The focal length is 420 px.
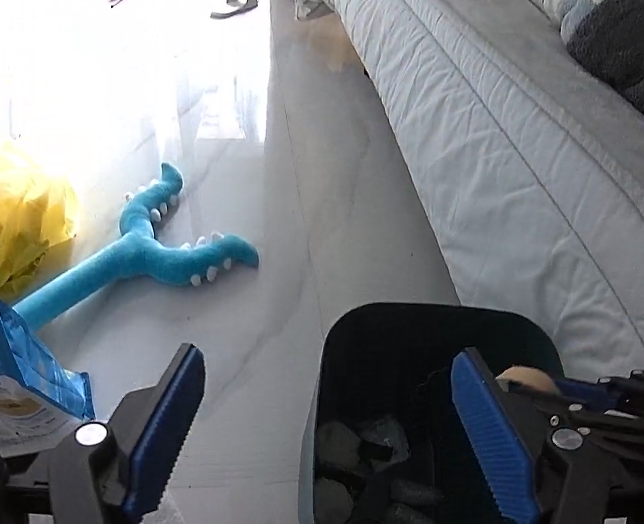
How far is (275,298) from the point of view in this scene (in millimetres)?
659

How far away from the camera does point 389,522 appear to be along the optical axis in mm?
454

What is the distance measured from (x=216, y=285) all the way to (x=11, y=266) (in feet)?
1.15

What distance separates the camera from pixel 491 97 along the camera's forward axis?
0.41 m

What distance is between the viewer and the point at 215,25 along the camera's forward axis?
1252 mm

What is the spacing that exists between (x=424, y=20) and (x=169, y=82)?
727 mm

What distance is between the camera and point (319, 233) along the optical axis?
0.75 metres

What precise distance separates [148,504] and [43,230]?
654mm

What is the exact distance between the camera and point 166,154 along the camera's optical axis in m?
0.82

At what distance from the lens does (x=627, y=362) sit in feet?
0.80

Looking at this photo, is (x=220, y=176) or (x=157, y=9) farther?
(x=157, y=9)

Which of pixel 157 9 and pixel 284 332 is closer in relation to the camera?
pixel 284 332

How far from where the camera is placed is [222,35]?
1.21m

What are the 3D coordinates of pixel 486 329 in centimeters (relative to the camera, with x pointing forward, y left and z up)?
(35.4, -14.8, -6.2)

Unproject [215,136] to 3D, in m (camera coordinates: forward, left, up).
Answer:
(0.879, 0.235, 0.276)

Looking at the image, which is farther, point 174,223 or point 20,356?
point 174,223

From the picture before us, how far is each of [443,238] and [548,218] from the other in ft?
0.60
